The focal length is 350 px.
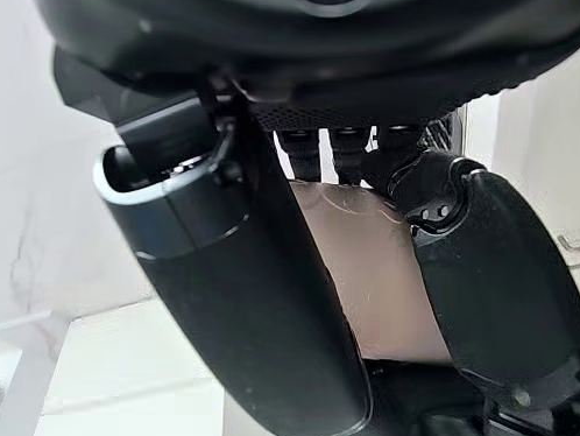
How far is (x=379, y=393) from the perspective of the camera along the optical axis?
0.408 ft

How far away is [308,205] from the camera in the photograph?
13.3 cm

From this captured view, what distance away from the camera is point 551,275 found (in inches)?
3.55

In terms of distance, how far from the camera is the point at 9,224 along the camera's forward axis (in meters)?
0.94

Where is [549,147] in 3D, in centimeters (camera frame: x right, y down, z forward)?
(32.3, -8.8, 42.5)

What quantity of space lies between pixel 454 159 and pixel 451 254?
0.03 metres

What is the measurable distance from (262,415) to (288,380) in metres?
0.01

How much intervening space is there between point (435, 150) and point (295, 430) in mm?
101

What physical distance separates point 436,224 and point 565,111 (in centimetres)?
40.3

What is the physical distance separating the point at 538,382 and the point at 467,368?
0.02 metres

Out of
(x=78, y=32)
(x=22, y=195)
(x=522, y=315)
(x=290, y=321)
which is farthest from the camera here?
(x=22, y=195)

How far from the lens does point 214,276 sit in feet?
0.20

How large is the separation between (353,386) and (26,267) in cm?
126.3

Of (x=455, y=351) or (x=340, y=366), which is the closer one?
(x=340, y=366)

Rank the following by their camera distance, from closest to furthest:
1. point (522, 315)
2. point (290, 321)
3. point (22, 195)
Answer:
point (290, 321)
point (522, 315)
point (22, 195)

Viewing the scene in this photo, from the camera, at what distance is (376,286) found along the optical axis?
0.419ft

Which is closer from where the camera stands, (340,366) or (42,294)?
(340,366)

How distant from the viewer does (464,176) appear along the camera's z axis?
0.11 m

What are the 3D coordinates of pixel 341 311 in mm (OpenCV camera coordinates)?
(12, 22, 80)

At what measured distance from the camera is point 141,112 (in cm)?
5.6

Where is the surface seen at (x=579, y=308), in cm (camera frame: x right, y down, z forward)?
(7.7, 2.4, 8.9)

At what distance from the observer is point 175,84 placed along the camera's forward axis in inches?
2.14

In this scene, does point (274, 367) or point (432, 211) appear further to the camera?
point (432, 211)
